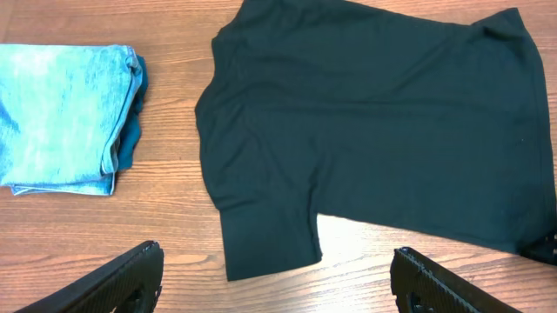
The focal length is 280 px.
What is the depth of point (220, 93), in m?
0.537
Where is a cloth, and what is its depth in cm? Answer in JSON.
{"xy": [70, 85], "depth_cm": 45.1}
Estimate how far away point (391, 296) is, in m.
0.440
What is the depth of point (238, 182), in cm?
49.1
